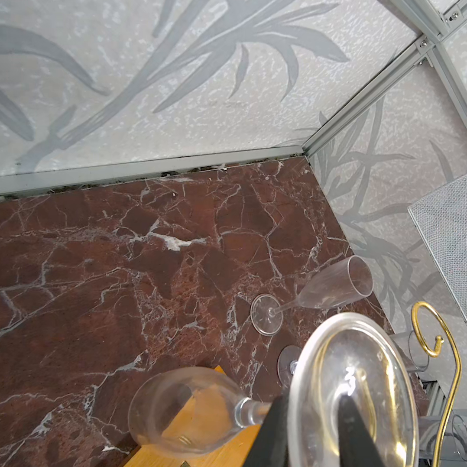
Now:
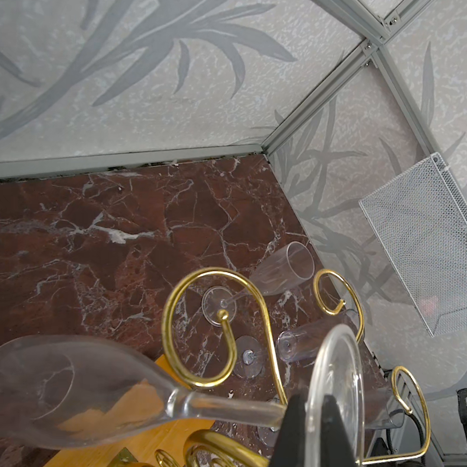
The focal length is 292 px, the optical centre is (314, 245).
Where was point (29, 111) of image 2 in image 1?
[96, 120]
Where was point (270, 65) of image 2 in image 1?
[324, 66]
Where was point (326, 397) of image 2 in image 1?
on the gripper
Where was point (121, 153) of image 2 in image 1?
[173, 157]
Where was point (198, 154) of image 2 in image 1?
[244, 157]
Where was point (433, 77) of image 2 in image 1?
out of view
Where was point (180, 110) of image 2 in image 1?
[232, 114]
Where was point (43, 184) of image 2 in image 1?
[105, 191]
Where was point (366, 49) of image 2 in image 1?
[421, 47]
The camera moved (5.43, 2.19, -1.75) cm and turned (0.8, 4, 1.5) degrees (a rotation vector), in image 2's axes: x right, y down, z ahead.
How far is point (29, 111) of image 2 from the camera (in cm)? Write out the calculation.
Same point in image 1: (96, 120)
Lens distortion: small, but non-square pixels can throw off triangulation
Depth by eye: about 35.4 cm
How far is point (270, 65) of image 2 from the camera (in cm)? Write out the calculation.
Same point in image 1: (324, 66)
Lens distortion: small, but non-square pixels can throw off triangulation
Depth by eye: about 54.6 cm
